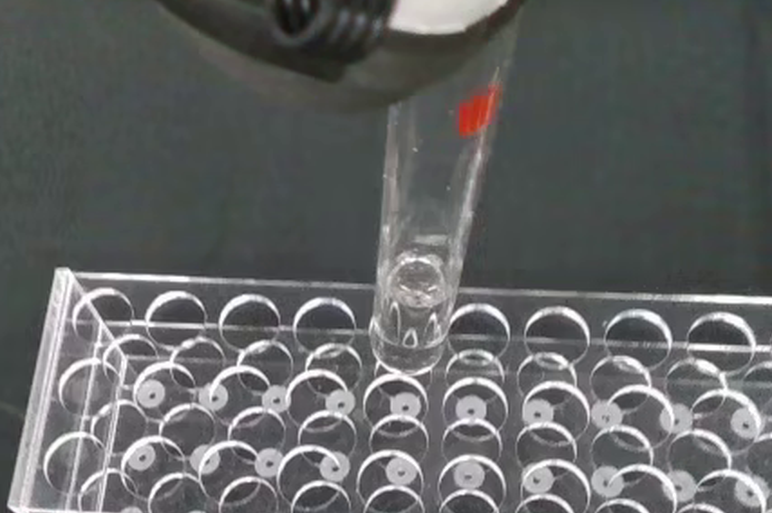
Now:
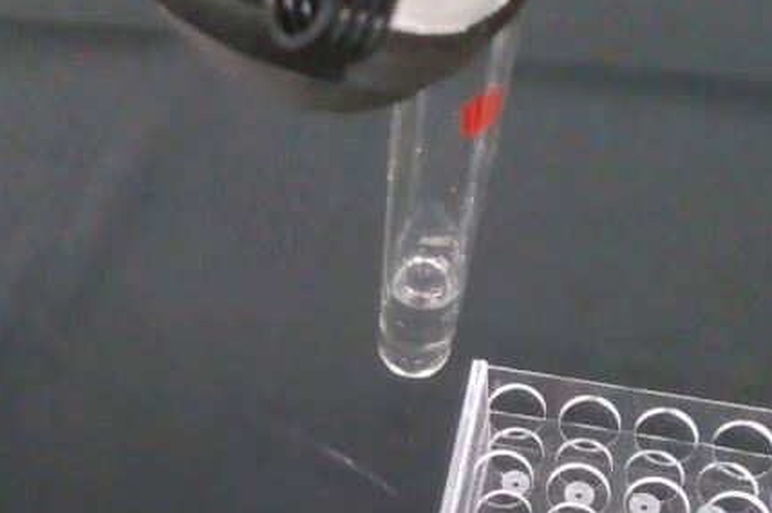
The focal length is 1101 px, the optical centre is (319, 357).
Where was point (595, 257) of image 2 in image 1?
[183, 152]
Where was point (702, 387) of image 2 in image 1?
[287, 272]
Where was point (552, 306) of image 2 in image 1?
[141, 207]
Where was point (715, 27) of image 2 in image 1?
out of view
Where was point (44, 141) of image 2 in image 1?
out of view
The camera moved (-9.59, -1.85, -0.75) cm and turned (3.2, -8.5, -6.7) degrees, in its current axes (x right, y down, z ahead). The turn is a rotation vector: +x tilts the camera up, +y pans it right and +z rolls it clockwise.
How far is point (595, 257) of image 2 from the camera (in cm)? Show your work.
In image 1: (183, 152)
Lens distortion: small
Without the rotation = (183, 152) rotated by (-3.2, 8.5, 6.7) degrees = (368, 211)
Parallax in x = 368 - 595 = -227 px
Pixels from centre = 368 - 319 = 49 px
Depth = (focal length * move right - pixels from centre * move ahead) / parallax = (1101 * (-9.59) - 49 * (-0.75)) / (-227) = (-10558.59 - (-36.75)) / (-227) = -10521.84 / (-227) = 46.4 cm
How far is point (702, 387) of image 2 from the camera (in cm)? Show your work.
In image 1: (287, 272)
Lens distortion: small
Without the rotation = (287, 272) rotated by (-3.2, 8.5, 6.7) degrees = (457, 340)
Parallax in x = 457 - 702 = -245 px
Pixels from centre = 457 - 319 = 138 px
Depth = (focal length * move right - pixels from centre * move ahead) / parallax = (1101 * (-9.59) - 138 * (-0.75)) / (-245) = (-10558.59 - (-103.5)) / (-245) = -10455.09 / (-245) = 42.7 cm
